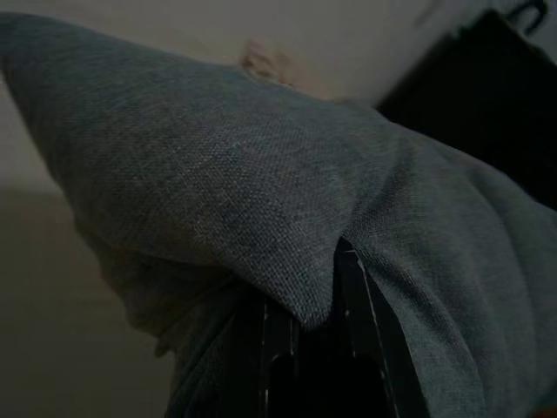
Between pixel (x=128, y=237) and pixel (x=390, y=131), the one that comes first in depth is pixel (x=128, y=237).
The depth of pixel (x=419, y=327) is 4 inches.
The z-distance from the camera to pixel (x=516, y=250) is 6 inches.
